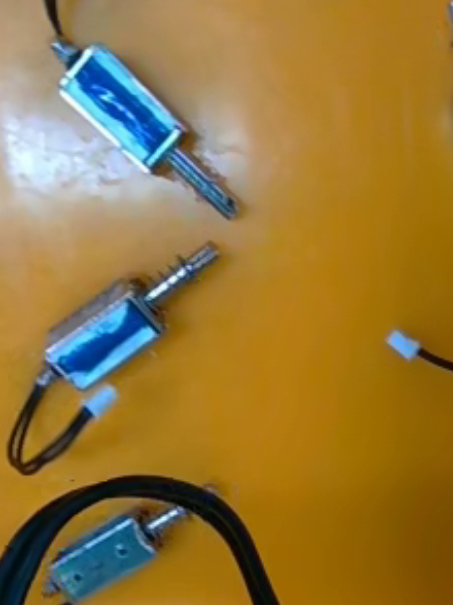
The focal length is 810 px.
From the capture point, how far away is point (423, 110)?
0.216 m

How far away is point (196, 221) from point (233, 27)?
0.050m

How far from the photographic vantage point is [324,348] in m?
0.226

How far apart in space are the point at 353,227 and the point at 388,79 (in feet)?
0.128

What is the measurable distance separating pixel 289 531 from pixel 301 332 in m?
0.060

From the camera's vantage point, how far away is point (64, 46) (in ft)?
0.693

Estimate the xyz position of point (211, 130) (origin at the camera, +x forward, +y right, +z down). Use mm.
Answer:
(221, -4, -45)

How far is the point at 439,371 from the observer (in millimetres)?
224

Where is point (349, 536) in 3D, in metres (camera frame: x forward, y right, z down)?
(0.232, 0.036, 0.069)

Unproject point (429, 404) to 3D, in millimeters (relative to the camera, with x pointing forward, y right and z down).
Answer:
(226, 58, 29)

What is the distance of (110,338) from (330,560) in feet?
0.304

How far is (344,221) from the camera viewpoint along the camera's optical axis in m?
0.221

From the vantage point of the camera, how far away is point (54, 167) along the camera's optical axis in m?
0.226

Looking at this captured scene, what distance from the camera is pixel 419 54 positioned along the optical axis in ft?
0.704

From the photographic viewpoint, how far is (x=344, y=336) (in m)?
0.225

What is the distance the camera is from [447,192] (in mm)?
218

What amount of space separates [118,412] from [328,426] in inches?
2.37
